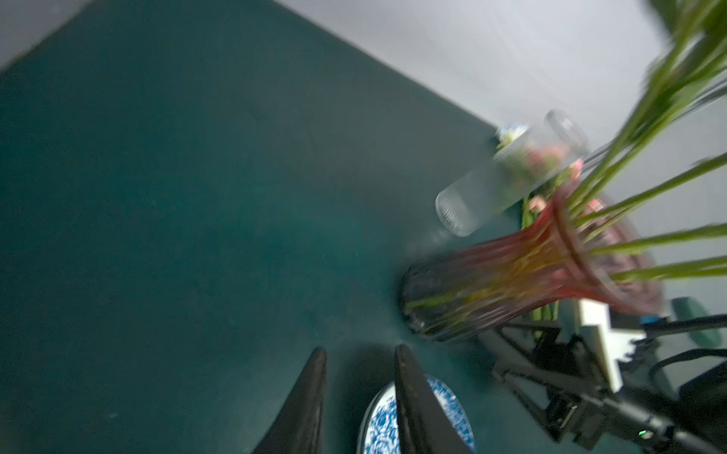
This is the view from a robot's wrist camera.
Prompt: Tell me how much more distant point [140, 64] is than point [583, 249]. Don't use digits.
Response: Sixteen centimetres

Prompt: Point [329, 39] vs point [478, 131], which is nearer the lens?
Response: Point [329, 39]

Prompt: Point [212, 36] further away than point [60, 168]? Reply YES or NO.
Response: YES

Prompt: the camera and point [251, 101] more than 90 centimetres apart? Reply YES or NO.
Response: NO

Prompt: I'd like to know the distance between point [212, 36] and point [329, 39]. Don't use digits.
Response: Twenty-four centimetres

